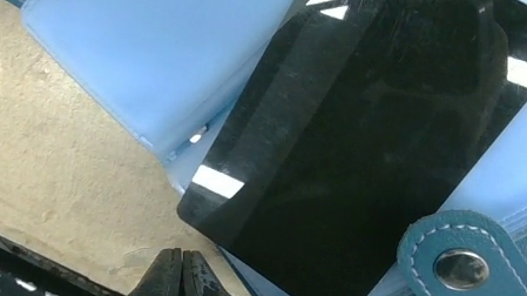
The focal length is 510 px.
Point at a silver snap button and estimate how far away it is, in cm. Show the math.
Location: (460, 268)
Edges: (434, 269), (488, 269)
Size in the image = 488 − 434 = 54 px
Physical size ≈ 1.1 cm
Depth = focal length × physical size ÷ size in the image = 510 × 1.1 ÷ 54 = 10.4 cm
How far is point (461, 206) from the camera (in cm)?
11.6
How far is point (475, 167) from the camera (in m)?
0.113
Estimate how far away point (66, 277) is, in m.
0.187
